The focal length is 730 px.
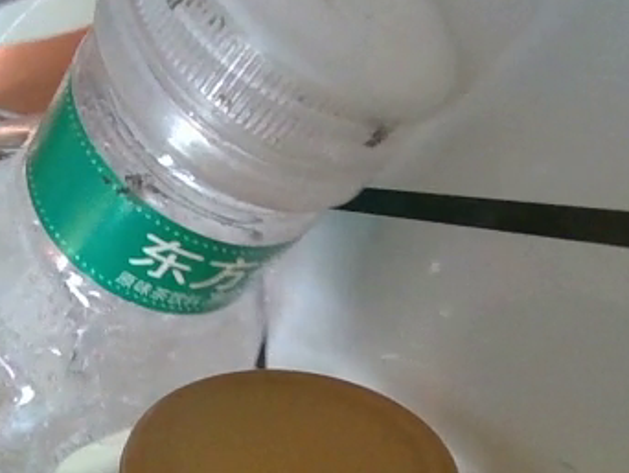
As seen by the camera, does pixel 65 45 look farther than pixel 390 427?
Yes

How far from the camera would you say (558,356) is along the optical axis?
0.295 feet

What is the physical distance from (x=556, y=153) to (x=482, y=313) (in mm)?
23

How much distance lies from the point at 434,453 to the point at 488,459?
0.062ft

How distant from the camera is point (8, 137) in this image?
0.377 ft

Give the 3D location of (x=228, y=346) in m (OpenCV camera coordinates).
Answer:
(-0.014, 0.018, 0.117)

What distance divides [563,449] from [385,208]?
0.04 meters

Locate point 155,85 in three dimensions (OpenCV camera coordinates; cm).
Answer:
(-1.7, -1.6, 7.6)

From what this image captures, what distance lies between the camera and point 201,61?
2.86 inches

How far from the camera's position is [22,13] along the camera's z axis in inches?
4.40

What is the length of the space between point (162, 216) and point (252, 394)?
2.7cm

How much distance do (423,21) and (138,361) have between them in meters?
0.06

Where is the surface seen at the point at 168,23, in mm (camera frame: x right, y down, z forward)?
(-15, -21, 73)

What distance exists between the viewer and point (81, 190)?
8.9 cm

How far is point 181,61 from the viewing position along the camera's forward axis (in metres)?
0.07

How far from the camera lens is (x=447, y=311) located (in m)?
0.10

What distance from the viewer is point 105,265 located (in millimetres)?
92

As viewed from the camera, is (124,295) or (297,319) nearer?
(124,295)

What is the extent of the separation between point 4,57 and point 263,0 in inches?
2.50

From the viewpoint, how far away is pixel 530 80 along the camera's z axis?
0.09 m
